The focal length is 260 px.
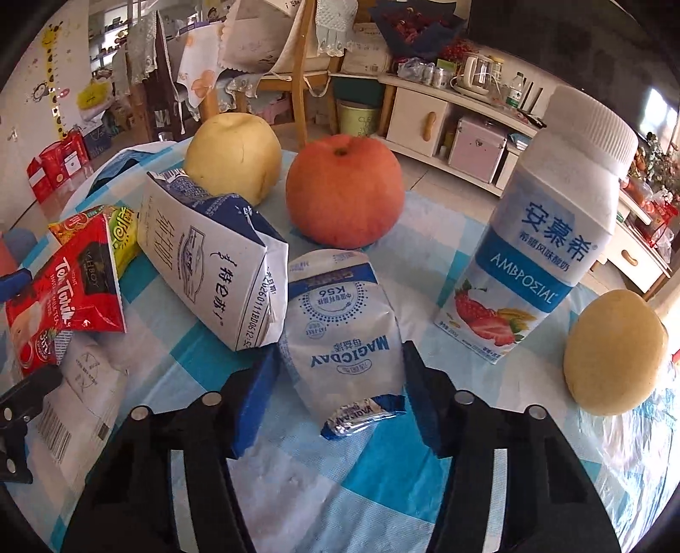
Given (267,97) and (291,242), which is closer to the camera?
(291,242)

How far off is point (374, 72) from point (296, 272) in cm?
134.9

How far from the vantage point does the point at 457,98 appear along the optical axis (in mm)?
805

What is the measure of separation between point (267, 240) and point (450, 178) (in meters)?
1.279

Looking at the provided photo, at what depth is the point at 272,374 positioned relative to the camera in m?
0.103

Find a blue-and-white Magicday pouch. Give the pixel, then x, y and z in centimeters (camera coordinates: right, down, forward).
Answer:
(343, 335), at (0.1, 2.3, 11.1)

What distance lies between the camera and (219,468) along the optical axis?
46mm

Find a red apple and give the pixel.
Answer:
(343, 192)

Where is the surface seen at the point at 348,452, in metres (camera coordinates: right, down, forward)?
(0.003, 0.075, 0.098)

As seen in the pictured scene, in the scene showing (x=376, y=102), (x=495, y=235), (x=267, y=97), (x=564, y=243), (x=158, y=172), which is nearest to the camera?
(x=564, y=243)

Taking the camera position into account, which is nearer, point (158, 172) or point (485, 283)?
point (485, 283)

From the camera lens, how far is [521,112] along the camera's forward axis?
2.644 ft

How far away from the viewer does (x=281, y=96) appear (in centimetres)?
139.1

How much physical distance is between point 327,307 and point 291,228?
3.47 inches

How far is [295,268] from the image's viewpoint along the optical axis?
0.462 feet

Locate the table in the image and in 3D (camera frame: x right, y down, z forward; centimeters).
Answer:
[383, 488], at (1.8, 9.0, 8.7)

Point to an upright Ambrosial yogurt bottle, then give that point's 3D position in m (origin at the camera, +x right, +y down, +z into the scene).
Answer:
(547,238), at (0.073, -0.015, 0.071)

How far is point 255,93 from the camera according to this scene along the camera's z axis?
39.97 inches

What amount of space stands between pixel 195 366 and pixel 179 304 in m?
0.044

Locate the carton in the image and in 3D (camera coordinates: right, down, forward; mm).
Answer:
(212,263), at (-58, -8, 106)

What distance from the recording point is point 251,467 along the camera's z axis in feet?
0.293

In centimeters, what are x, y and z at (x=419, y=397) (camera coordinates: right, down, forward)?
(2.9, 4.3, 8.7)
